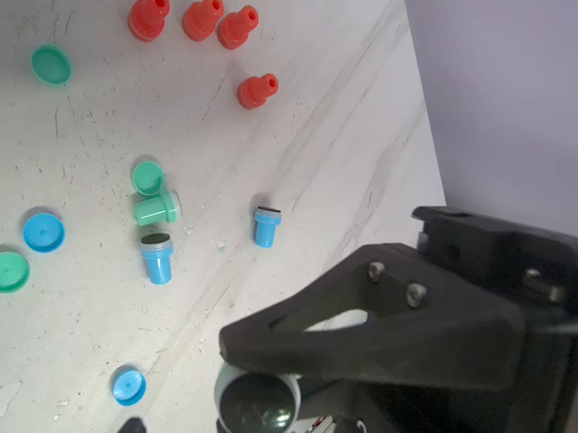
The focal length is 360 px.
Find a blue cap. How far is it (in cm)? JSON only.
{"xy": [41, 230], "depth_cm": 25.8}
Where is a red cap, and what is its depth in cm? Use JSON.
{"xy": [148, 13], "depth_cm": 27.0}
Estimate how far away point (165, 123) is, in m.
0.31
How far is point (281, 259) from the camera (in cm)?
38.8
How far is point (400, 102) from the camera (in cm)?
50.3
